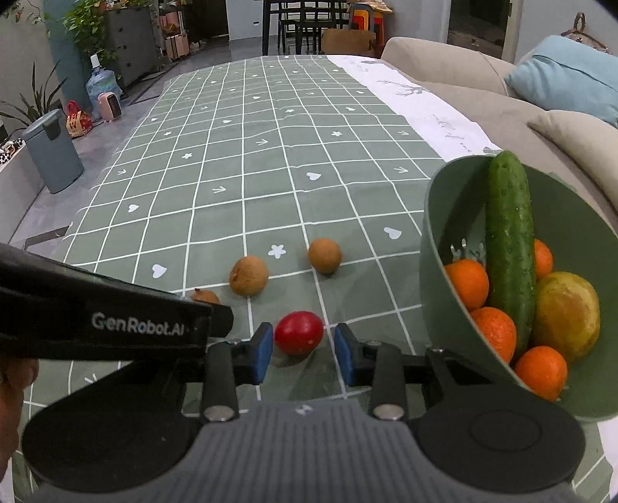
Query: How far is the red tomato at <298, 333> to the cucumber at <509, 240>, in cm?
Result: around 14 cm
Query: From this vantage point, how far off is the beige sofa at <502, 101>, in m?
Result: around 0.53 m
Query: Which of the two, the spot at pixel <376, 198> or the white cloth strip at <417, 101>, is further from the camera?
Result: the white cloth strip at <417, 101>
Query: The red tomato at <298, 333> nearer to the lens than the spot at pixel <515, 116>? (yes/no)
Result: yes
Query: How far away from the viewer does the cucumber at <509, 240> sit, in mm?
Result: around 150 mm
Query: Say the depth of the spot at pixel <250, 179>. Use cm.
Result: around 29 cm
